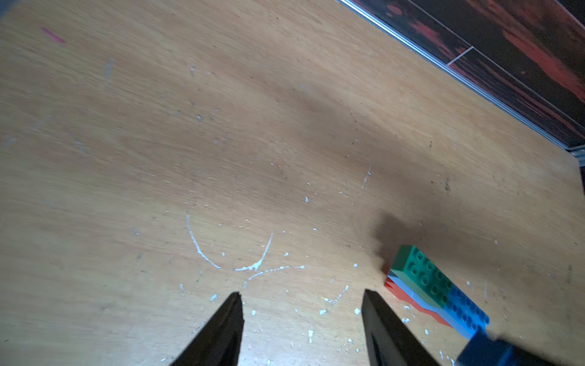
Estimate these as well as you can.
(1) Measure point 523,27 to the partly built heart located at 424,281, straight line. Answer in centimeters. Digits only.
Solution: 49.1
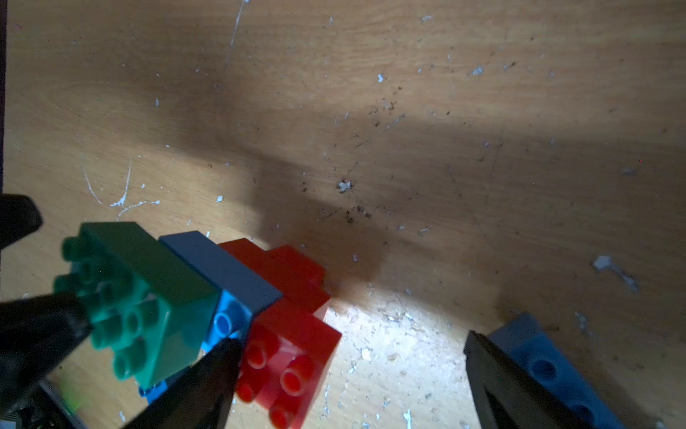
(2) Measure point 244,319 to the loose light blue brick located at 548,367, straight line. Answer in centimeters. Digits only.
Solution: 10.8
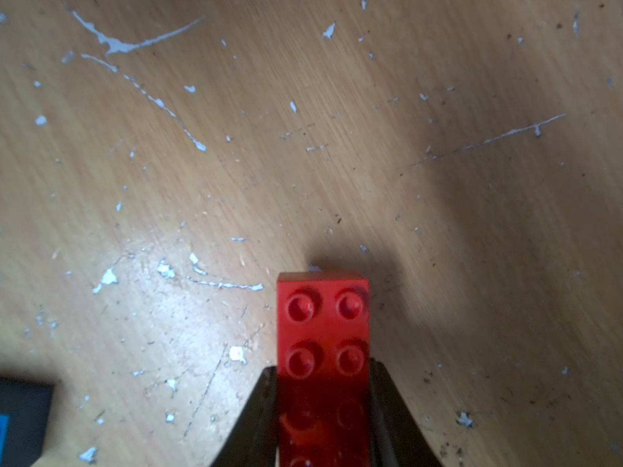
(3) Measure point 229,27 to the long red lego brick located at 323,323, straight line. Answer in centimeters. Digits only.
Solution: 12.7
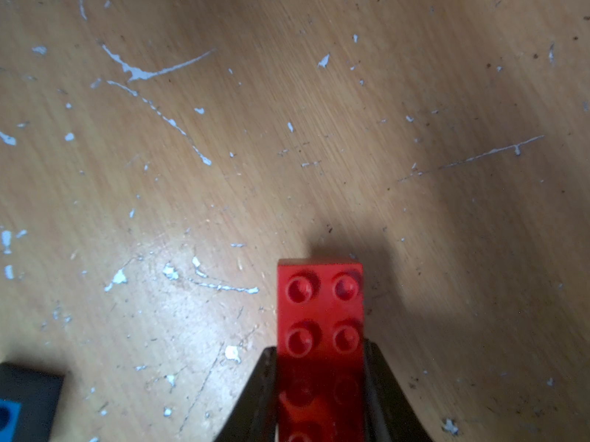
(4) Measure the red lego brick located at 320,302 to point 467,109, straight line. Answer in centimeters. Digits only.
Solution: 12.3
